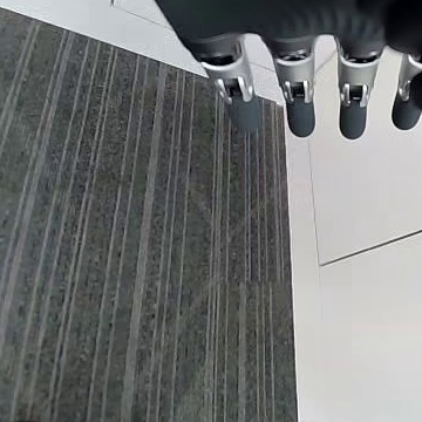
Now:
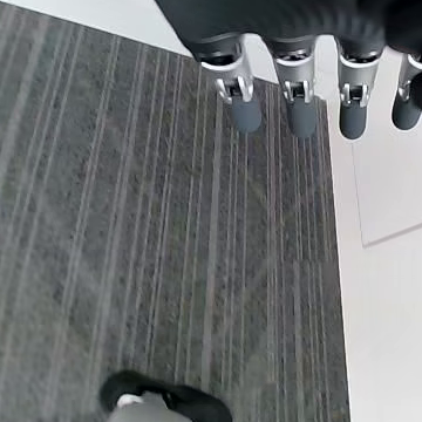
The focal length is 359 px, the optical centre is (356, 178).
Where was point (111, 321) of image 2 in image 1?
[5, 362]
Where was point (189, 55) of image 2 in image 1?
[124, 47]
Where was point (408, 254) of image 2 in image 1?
[368, 275]
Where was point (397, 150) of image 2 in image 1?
[358, 160]
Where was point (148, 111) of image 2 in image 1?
[68, 109]
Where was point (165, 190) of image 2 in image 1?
[85, 201]
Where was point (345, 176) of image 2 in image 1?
[301, 187]
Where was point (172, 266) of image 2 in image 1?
[89, 292]
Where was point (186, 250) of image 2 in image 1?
[108, 272]
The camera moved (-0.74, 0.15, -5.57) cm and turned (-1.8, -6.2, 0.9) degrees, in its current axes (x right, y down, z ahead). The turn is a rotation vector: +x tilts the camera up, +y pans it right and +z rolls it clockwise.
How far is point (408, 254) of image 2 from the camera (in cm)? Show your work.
Same point in image 1: (368, 275)
Lens distortion: small
Without the rotation = (368, 275) rotated by (1.8, 6.2, -0.9) degrees = (408, 263)
Shift in y = 263 - 254 = 9 px, too small to triangulate
Depth ≈ 58.3 cm
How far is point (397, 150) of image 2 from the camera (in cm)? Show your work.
Same point in image 1: (358, 160)
Lens distortion: small
Without the rotation = (358, 160) rotated by (1.8, 6.2, -0.9) degrees = (397, 148)
Shift in y = 148 - 150 = -2 px, too small to triangulate
Depth ≈ 64.6 cm
